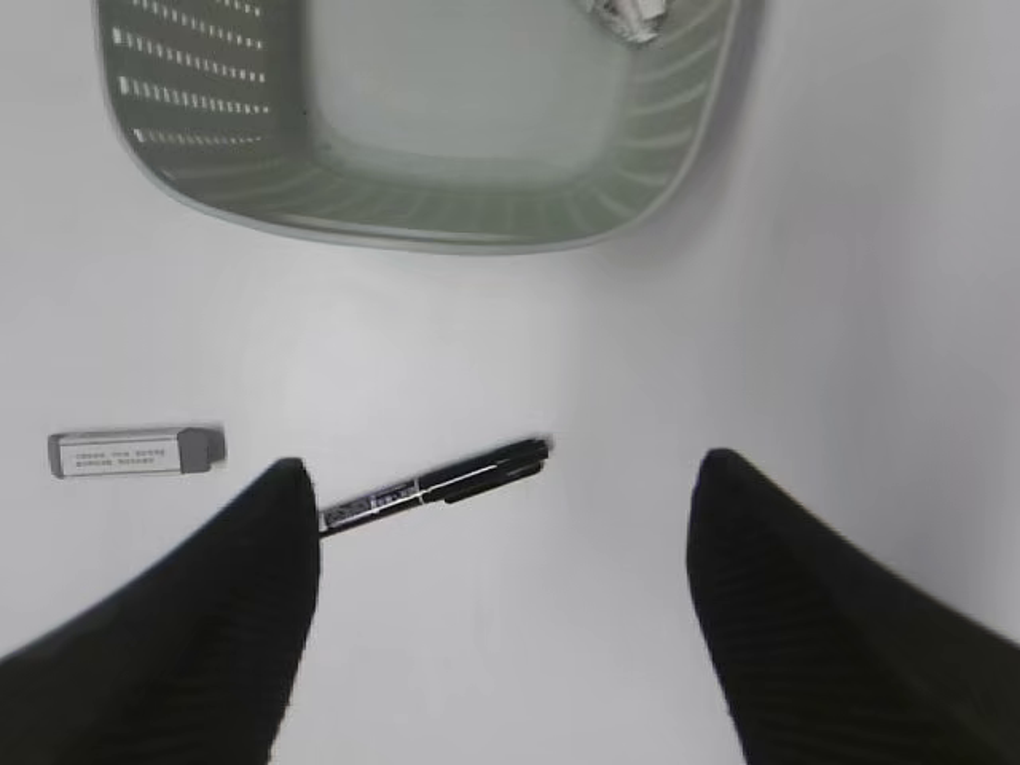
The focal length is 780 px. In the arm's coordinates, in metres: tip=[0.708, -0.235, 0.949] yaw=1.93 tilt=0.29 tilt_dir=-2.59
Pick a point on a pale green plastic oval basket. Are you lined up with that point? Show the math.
Pale green plastic oval basket: at (443, 126)
Going straight down, the gripper lands at: (523, 356)
Gap right in the picture ≈ -0.028 m
Gap up in the picture ≈ 0.082 m
Picture right, in the arm's axes = (cos(yaw), sin(yaw)) = (cos(1.93), sin(1.93)) = (-0.352, 0.936)
Picture up, in the arm's axes = (-sin(yaw), cos(yaw)) = (-0.936, -0.352)
Move = gap right × picture right + gap up × picture up = -0.028 × (-0.352, 0.936) + 0.082 × (-0.936, -0.352) = (-0.067, -0.055) m
Goal = tip + move = (0.708, -0.235) + (-0.067, -0.055) = (0.641, -0.290) m
Length of the move = √((-0.067)² + (-0.055)²) = 0.087 m
Lined up (within 0.02 m)? 0.087 ≥ 0.02, so no
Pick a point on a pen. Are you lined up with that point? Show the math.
Pen: at (472, 477)
Going straight down, the gripper lands at: (523, 356)
Gap right in the picture ≈ -0.019 m
Gap up in the picture ≈ -0.044 m
Picture right, in the arm's axes = (cos(yaw), sin(yaw)) = (cos(1.93), sin(1.93)) = (-0.352, 0.936)
Picture up, in the arm's axes = (-sin(yaw), cos(yaw)) = (-0.936, -0.352)
Move = gap right × picture right + gap up × picture up = -0.019 × (-0.352, 0.936) + (-0.044) × (-0.936, -0.352) = (0.048, -0.002) m
Goal = tip + move = (0.708, -0.235) + (0.048, -0.002) = (0.756, -0.237) m
Length of the move = √(0.048² + (-0.002)²) = 0.048 m
Lined up (within 0.02 m)? 0.048 ≥ 0.02, so no
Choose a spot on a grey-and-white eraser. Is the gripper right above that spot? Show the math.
Grey-and-white eraser: at (153, 450)
Going straight down, the gripper lands at: (523, 356)
Gap right in the picture ≈ -0.135 m
Gap up in the picture ≈ -0.034 m
Picture right, in the arm's axes = (cos(yaw), sin(yaw)) = (cos(1.93), sin(1.93)) = (-0.352, 0.936)
Picture up, in the arm's axes = (-sin(yaw), cos(yaw)) = (-0.936, -0.352)
Move = gap right × picture right + gap up × picture up = -0.135 × (-0.352, 0.936) + (-0.034) × (-0.936, -0.352) = (0.079, -0.114) m
Goal = tip + move = (0.708, -0.235) + (0.079, -0.114) = (0.787, -0.349) m
Length of the move = √(0.079² + (-0.114)²) = 0.139 m
Lined up (within 0.02 m)? 0.139 ≥ 0.02, so no
